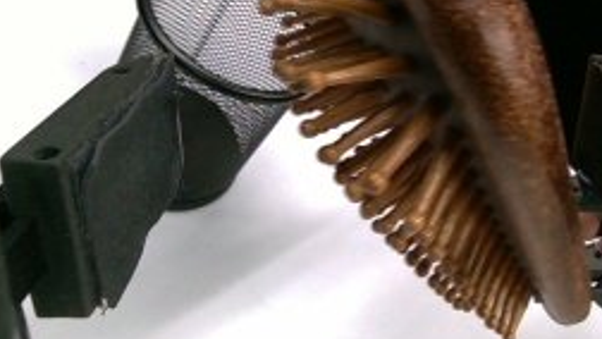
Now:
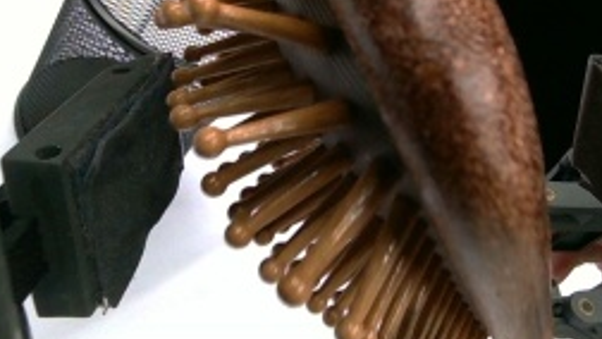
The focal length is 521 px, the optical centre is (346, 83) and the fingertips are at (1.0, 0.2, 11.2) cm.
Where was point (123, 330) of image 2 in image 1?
[176, 333]
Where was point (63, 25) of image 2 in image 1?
[129, 52]
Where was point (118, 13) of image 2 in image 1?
[177, 40]
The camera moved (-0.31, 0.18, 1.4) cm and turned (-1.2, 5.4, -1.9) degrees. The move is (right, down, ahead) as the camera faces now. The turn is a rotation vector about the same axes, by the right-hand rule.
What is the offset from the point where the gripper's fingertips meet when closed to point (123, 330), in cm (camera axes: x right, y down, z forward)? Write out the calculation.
Match in image 1: (176, 333)
Lens distortion: too large to triangulate
Estimated depth ≈ 21.3 cm
Right of the camera = (x - centre x) * depth / focal length = (123 - 346) * 21.3 / 521 = -9.1 cm
Down from the camera = (y - centre y) * depth / focal length = (330 - 83) * 21.3 / 521 = 10.1 cm
Offset = (right, down, depth) - fingertips = (-9.1, 10.1, 21.3) - (1.0, 0.2, 11.2) = (-10.1, 9.9, 10.1) cm
Would the fingertips close on that exact spot? no
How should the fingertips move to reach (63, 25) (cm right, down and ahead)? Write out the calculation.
Match in image 1: (129, 52)
Lens distortion: small
Without the rotation = (129, 52) rotated by (1.2, -5.4, 1.9) degrees = (70, 31)
Parallax in x = 70 - 63 = 7 px, too small to triangulate
Estimated depth ≈ 20.4 cm
Right of the camera = (x - centre x) * depth / focal length = (63 - 346) * 20.4 / 521 = -11.1 cm
Down from the camera = (y - centre y) * depth / focal length = (25 - 83) * 20.4 / 521 = -2.3 cm
Offset = (right, down, depth) - fingertips = (-11.1, -2.3, 20.4) - (1.0, 0.2, 11.2) = (-12.1, -2.5, 9.2) cm
Would the fingertips close on that exact spot? no
